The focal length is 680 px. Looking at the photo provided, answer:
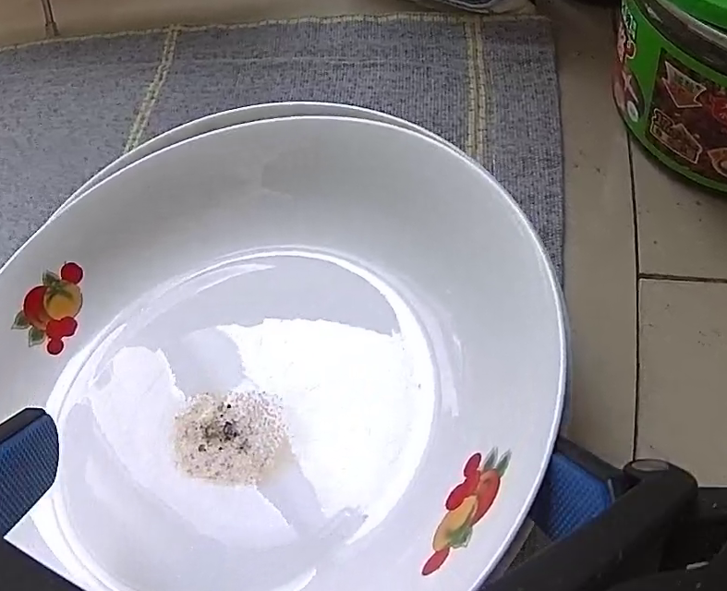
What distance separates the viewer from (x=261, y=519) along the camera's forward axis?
0.150 meters

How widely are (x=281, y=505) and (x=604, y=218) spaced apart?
5.75 inches

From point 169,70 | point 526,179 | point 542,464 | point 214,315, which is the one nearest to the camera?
point 542,464

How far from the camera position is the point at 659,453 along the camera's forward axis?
7.39 inches

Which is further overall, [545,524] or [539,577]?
[545,524]

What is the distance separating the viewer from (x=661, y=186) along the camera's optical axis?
228mm

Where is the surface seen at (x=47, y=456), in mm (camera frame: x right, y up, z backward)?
(-59, -32, -119)

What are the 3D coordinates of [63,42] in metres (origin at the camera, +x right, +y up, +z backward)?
(-0.159, 0.136, -0.326)

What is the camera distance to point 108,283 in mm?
185

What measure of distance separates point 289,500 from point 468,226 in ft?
0.246

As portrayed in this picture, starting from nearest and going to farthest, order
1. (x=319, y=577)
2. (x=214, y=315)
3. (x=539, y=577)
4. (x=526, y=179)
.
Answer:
(x=539, y=577) → (x=319, y=577) → (x=214, y=315) → (x=526, y=179)

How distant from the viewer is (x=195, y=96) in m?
0.284

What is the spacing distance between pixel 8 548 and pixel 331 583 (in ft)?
0.283

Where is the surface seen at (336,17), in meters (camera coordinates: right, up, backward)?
(-0.010, 0.124, -0.289)

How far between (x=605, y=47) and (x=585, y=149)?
5.7 centimetres

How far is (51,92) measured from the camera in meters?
0.308

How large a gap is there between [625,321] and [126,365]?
15.1 cm

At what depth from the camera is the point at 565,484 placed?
10.8 centimetres

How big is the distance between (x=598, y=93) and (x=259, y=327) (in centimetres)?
16.7

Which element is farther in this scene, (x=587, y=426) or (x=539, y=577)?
(x=587, y=426)

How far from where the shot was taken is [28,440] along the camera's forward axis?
0.113m

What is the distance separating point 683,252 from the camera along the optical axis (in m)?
0.215

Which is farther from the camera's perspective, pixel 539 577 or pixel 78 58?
pixel 78 58
